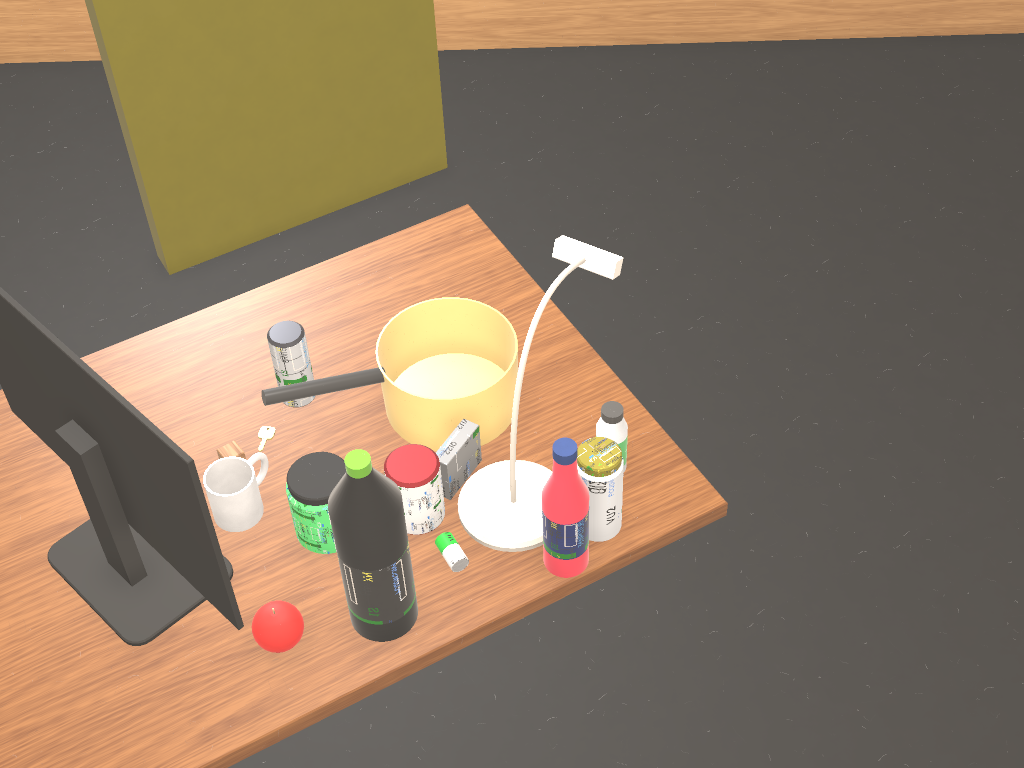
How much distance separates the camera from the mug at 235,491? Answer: 2.03 m
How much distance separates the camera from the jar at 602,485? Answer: 1.87 m
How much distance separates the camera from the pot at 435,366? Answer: 2.19 m
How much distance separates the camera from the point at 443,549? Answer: 1.94 m
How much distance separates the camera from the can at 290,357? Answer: 2.06 m
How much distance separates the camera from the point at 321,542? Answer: 1.94 m
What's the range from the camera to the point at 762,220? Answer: 3.80 m
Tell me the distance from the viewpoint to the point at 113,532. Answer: 1.84 m
